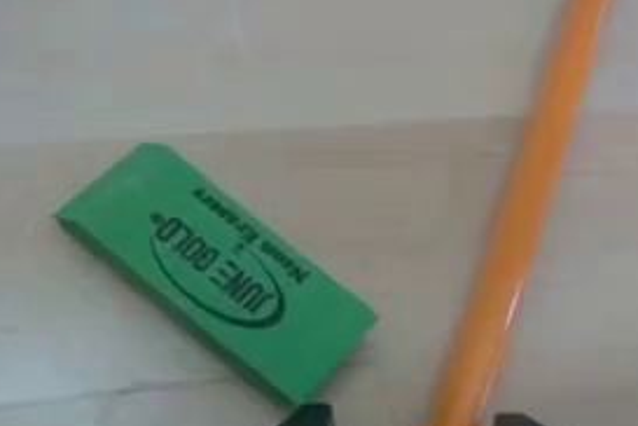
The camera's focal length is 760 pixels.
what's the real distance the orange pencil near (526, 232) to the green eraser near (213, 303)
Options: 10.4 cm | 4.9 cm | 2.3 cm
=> 4.9 cm
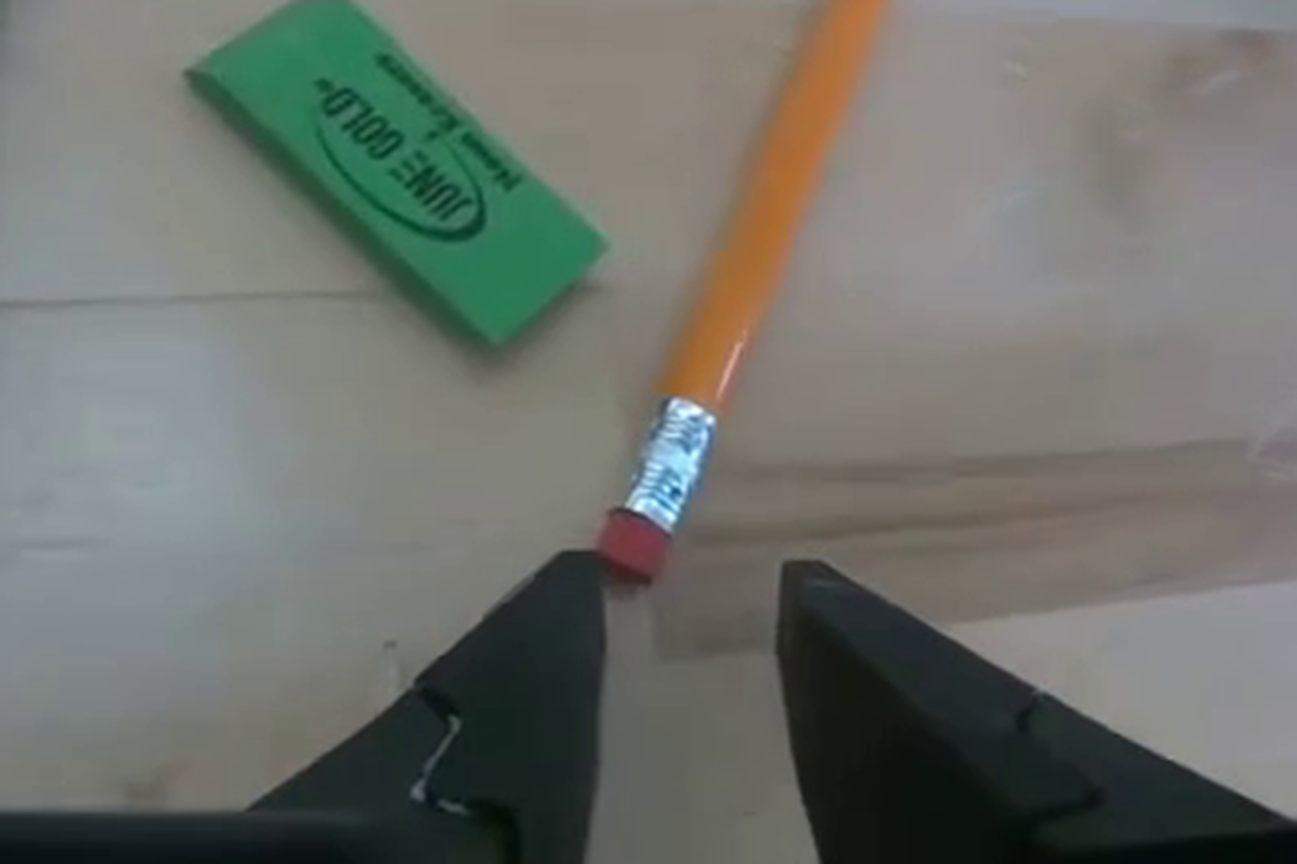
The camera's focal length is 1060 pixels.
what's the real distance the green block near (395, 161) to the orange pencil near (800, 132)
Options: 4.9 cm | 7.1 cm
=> 4.9 cm
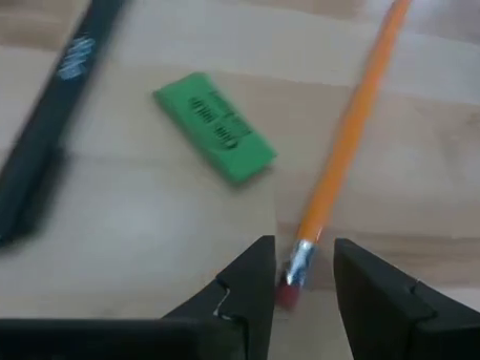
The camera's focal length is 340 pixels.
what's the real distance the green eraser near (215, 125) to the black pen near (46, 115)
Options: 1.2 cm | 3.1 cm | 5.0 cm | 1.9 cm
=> 5.0 cm
